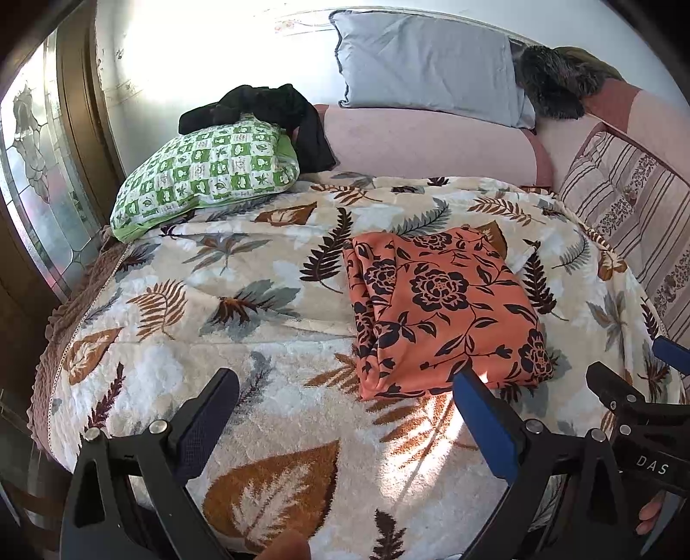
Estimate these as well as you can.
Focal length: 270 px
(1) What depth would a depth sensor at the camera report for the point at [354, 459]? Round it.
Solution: 22 cm
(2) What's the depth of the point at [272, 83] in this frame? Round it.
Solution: 69 cm
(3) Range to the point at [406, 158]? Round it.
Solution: 62 cm
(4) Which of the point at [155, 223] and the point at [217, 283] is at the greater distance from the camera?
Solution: the point at [155, 223]
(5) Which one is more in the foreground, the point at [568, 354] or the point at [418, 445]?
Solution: the point at [418, 445]
